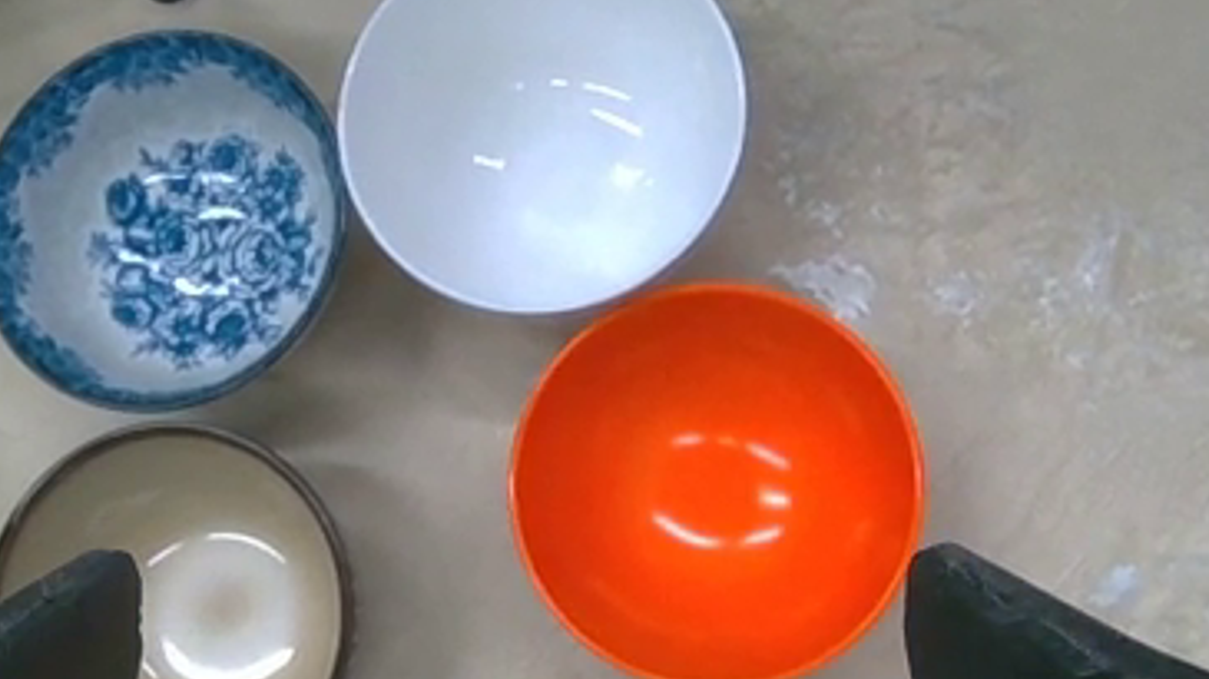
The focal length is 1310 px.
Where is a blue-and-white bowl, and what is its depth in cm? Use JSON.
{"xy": [157, 200], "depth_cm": 43.7}
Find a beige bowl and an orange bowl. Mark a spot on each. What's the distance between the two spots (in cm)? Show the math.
Beige bowl: at (246, 617), depth ≈ 41.9 cm
Orange bowl: at (717, 485), depth ≈ 39.3 cm
Difference across the image ≈ 15.4 cm
Depth difference = 41.9 − 39.3 = 2.6 cm
Total distance = √(difference across the image² + depth difference²) = √(15.4² + 2.6²) = 15.6 cm
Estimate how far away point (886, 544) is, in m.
0.355
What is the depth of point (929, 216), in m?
0.414
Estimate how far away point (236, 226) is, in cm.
43.6
